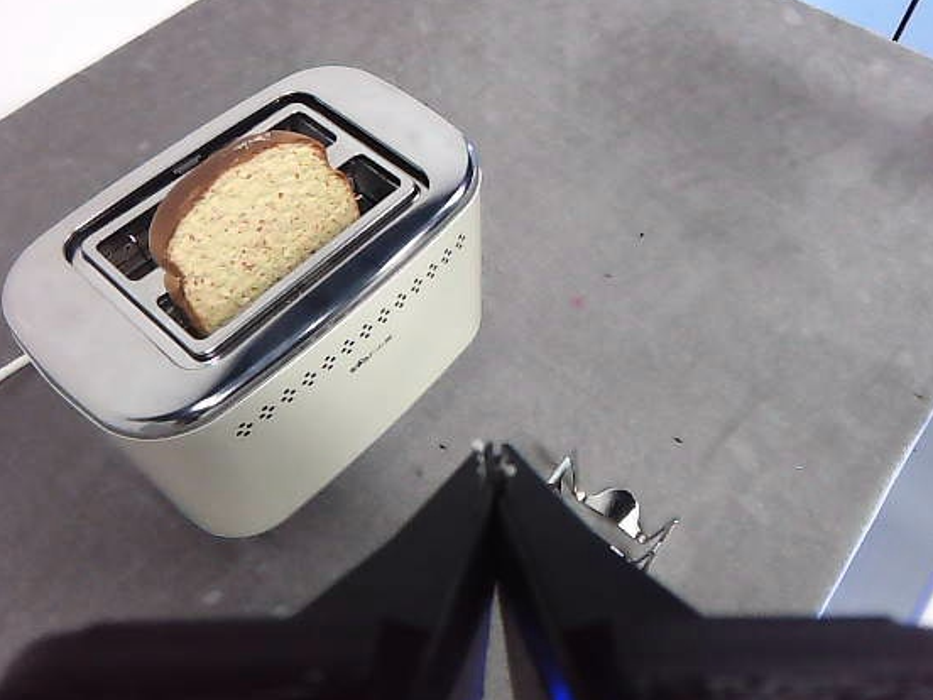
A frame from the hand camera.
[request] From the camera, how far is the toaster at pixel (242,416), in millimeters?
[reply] roughly 376 millimeters
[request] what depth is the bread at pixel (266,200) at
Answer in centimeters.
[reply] roughly 38.3 centimeters
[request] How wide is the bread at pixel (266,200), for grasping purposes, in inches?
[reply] roughly 2.7 inches
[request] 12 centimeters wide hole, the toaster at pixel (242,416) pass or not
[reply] nope
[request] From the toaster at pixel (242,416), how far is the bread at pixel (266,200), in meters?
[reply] roughly 0.108 meters
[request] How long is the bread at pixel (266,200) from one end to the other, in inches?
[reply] roughly 4.0 inches
